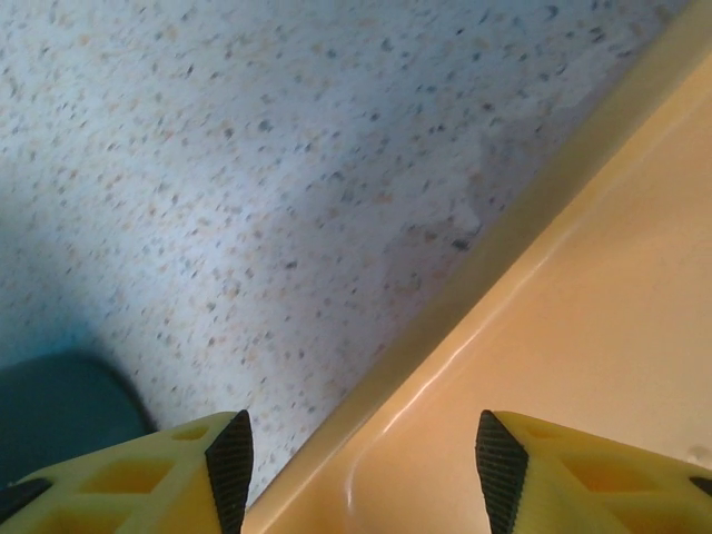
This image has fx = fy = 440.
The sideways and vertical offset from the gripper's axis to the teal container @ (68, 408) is 116 mm to the left and 52 mm down.
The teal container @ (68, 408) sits 141 mm from the gripper's fingertips.
